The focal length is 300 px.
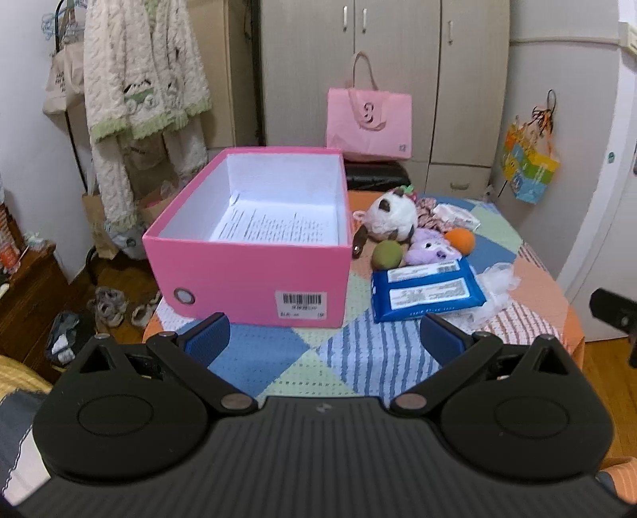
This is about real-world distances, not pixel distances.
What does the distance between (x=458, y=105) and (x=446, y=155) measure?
23.3 centimetres

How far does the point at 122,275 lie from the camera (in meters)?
1.288

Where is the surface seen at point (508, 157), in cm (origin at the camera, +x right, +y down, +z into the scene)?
(71.6, -34.2, 94.1)

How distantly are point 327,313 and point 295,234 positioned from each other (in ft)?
0.625

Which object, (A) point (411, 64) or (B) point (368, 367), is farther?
(A) point (411, 64)

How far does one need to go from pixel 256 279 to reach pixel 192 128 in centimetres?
111.5

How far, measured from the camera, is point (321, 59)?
37.49 inches

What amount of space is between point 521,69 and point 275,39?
1016 mm

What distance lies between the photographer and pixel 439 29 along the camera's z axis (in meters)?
0.867

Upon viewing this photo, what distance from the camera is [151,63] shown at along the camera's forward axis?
727 mm

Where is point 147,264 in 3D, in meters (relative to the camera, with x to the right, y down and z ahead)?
(-0.904, 0.094, 1.358)

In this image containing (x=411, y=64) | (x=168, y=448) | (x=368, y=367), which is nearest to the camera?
(x=168, y=448)

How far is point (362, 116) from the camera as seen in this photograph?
39.06 inches

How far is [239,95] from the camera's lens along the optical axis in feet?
3.838

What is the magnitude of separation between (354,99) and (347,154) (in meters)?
0.209

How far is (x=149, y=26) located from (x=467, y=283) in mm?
1120

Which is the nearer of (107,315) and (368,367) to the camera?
(368,367)

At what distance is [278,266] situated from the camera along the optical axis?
0.835ft

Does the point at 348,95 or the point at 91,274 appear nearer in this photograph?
the point at 348,95

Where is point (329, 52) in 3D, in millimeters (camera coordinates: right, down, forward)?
(28, -718, 937)

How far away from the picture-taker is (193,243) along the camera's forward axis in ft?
0.821

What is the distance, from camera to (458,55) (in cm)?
92.6

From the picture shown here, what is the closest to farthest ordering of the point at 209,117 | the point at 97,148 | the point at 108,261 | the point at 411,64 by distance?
1. the point at 97,148
2. the point at 411,64
3. the point at 209,117
4. the point at 108,261
